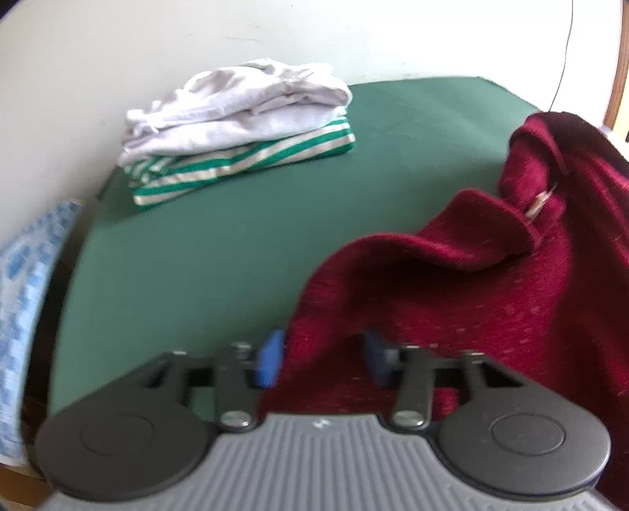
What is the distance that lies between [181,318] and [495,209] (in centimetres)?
22.4

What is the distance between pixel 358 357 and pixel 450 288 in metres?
0.07

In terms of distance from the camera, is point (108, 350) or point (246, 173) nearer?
point (108, 350)

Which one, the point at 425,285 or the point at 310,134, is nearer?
the point at 425,285

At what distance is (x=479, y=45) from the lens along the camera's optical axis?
0.48 metres

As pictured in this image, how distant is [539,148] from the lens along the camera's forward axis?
19.9 centimetres

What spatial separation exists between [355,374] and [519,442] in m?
0.10

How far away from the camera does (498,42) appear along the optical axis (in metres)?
0.47

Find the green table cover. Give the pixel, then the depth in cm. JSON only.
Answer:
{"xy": [196, 256], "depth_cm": 23.6}

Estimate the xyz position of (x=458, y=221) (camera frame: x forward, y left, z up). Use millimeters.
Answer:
(165, -89, 21)

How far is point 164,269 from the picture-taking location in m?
0.23

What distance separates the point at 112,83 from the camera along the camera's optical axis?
0.37 meters

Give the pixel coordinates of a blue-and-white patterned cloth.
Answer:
(23,295)

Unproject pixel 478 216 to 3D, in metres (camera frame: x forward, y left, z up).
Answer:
(0.157, -0.100, 0.024)

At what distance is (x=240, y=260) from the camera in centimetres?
22.7

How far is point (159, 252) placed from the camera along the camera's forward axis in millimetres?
246

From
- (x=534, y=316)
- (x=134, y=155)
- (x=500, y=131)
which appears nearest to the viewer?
(x=534, y=316)

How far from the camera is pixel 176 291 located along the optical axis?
8.39 inches

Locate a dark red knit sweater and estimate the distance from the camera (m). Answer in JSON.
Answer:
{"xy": [452, 283], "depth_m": 0.156}

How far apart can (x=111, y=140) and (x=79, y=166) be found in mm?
97
